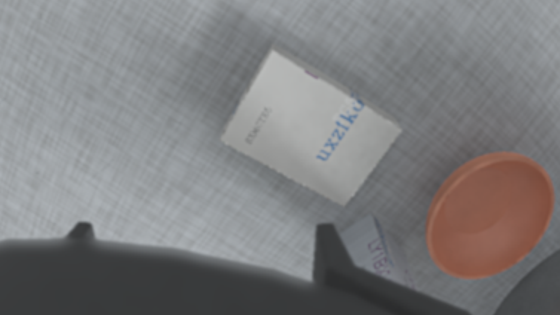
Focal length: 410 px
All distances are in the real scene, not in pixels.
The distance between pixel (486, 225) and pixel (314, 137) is 0.16 m.
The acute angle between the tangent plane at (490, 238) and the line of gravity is 52°.
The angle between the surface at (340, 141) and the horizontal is 0°.
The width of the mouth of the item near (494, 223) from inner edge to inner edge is 0.09 m.
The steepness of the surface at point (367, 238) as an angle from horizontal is 90°.
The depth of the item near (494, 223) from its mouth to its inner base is 0.03 m.
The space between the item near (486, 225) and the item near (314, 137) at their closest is 0.05 m.
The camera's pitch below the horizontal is 65°.
